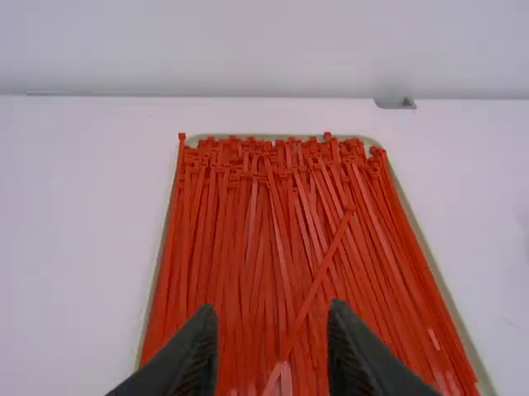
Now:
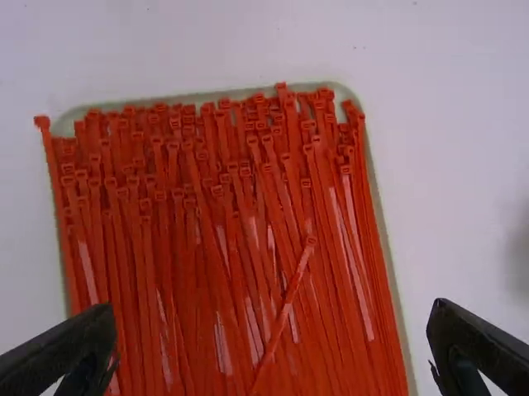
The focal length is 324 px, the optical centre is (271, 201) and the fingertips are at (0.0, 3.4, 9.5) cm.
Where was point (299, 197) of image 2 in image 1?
[341, 186]
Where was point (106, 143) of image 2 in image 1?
[214, 150]
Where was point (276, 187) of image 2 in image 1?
[324, 177]
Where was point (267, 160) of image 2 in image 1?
[318, 163]
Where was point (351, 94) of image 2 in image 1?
[375, 142]
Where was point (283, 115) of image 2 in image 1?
[329, 145]
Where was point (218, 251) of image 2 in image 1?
[280, 207]
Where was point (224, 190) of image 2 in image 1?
[288, 176]
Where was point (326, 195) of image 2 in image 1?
[361, 187]
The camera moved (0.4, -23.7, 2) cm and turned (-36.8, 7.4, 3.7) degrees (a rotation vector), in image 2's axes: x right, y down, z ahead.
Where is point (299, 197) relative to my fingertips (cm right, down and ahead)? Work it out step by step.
Same point in image 1: (341, 186)
Lens distortion: small
Corrected for the turn = (341, 186) rotated by (36.8, -7.4, -3.7) degrees = (301, -67)
Disparity in y = -67 - 197 = -264 px
Pixels from centre = -67 - 201 = -268 px
Depth = (focal length * move down - pixels from centre * move ahead) / disparity = (324 * (-23.7) - (-268) * 2) / (-264) = (-7678.8 - (-536)) / (-264) = -7142.8 / (-264) = 27.1 cm
Right of the camera = (x - centre x) * depth / focal length = (299 - 271) * 27.1 / 324 = 2.3 cm
Down from the camera = (y - centre y) * depth / focal length = (197 - 201) * 27.1 / 324 = -0.3 cm
From the fingertips = (right, down, depth) - fingertips = (2.3, -0.3, 27.1) - (0.0, 3.4, 9.5) = (2.3, -3.7, 17.6) cm
Between the fingers? no
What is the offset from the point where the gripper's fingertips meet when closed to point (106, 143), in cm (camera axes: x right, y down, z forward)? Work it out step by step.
Same point in image 1: (214, 150)
Lens distortion: small
Corrected for the turn = (214, 150) rotated by (36.8, -7.4, -3.7) degrees = (120, -133)
Disparity in y = -133 - 143 = -276 px
Pixels from centre = -133 - 201 = -334 px
Depth = (focal length * move down - pixels from centre * move ahead) / disparity = (324 * (-23.7) - (-334) * 2) / (-276) = (-7678.8 - (-668)) / (-276) = -7010.8 / (-276) = 25.4 cm
Right of the camera: about -13.1 cm
Down from the camera: about -4.6 cm
From the fingertips = (right, down, depth) - fingertips = (-13.1, -4.6, 25.4) - (0.0, 3.4, 9.5) = (-13.1, -8.0, 15.9) cm
Between the fingers? no
